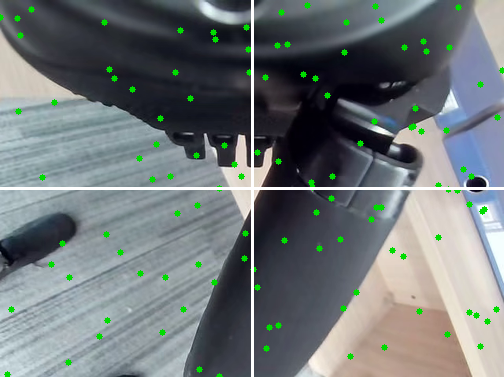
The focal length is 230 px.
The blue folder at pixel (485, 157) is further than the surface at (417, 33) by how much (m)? 0.280
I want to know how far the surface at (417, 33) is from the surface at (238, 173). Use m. 0.632
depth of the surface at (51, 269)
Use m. 0.472
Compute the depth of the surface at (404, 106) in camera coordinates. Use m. 0.052
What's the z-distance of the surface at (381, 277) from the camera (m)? 0.809
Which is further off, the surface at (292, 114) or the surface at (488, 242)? surface at (488, 242)
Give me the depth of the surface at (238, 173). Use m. 0.661
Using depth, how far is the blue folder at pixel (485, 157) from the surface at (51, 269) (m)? 0.763
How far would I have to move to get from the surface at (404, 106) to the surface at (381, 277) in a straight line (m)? 0.893
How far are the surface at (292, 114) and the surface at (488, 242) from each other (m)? 0.439
